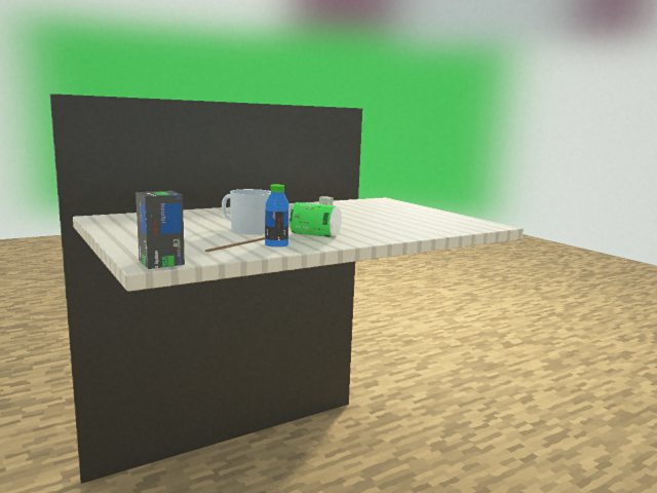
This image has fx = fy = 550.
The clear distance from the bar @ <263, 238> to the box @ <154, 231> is 3 inches.
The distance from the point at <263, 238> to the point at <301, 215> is 4 inches.
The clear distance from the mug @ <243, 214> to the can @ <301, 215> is 2 inches.
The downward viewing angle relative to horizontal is 13°.
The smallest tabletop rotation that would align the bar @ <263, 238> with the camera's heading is 37°.
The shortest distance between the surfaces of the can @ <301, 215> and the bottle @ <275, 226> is 3 inches.
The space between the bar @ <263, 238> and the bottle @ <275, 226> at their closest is 1 inch.
